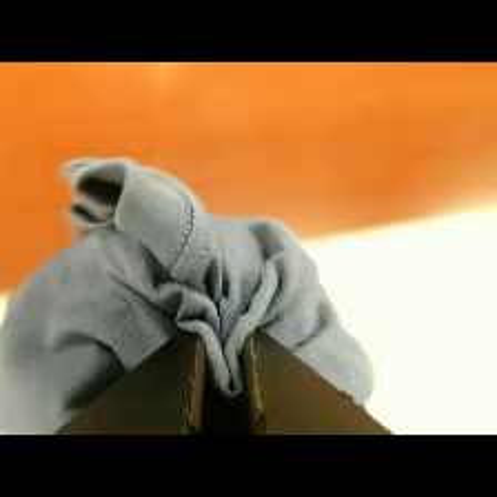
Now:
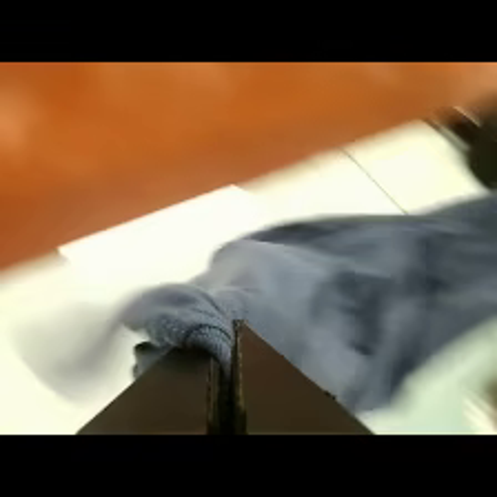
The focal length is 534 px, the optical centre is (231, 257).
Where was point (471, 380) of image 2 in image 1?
out of view
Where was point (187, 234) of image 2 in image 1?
[363, 265]
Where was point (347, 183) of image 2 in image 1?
out of view
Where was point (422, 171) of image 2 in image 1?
out of view
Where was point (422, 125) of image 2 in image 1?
out of view
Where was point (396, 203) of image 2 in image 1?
out of view
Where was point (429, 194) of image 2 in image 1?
out of view
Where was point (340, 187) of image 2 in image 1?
out of view
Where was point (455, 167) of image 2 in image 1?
out of view
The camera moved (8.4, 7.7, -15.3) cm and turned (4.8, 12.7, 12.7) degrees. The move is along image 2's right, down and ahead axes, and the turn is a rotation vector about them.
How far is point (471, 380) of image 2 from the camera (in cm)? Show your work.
Match in image 1: out of view, so can't triangulate
Depth by eye ≈ 78.6 cm
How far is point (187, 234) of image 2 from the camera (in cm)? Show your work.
Match in image 1: (363, 265)
Lens distortion: small
Corrected for the turn = (363, 265) rotated by (-4.8, -12.7, -12.7) degrees = (247, 293)
Disparity in x = 247 - 187 = 60 px
Pixels from centre = 247 - 231 = 16 px
Depth = (focal length * move right - pixels from centre * move ahead) / disparity = (534 * 8.4 - 16 * (-15.3)) / 60 = (4485.6 - (-244.8)) / 60 = 4730.4 / 60 = 78.8 cm
